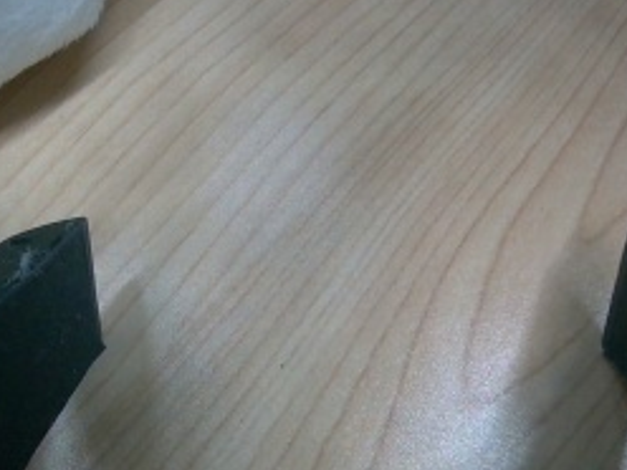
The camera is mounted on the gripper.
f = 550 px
Looking through the camera, the spot at (504, 195) is about 4.4 inches away.
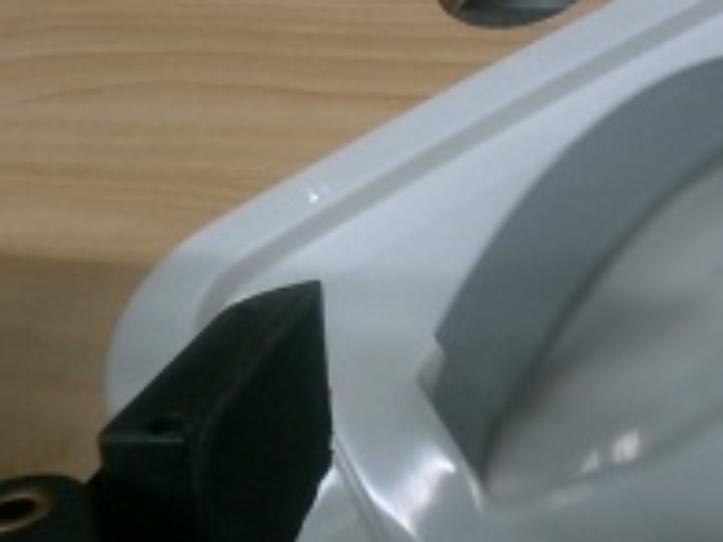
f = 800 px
Looking through the camera, the spot at (355, 289) is about 7.5 inches away.
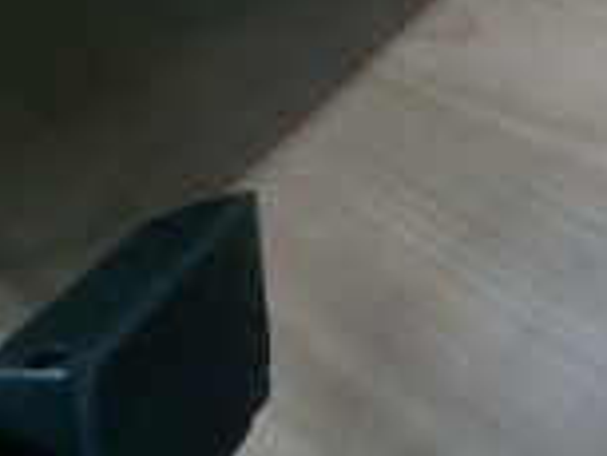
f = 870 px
Looking through the camera, the spot at (212, 140) is about 6.7 inches away.
